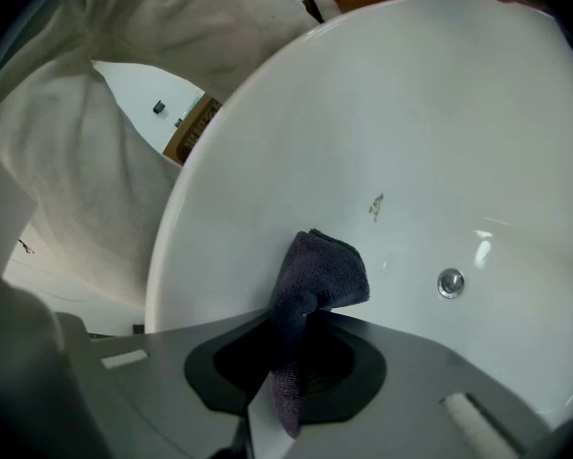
The point at (x=321, y=308) and the dark cloth at pixel (x=317, y=277) are 0.024 m apart.
Measured from the camera, the point at (x=337, y=333) is 0.065 m away.
The picture puts the dark cloth at pixel (x=317, y=277) at a depth of 0.090 m.
The range from the camera to the point at (x=196, y=331) is 0.063 m.
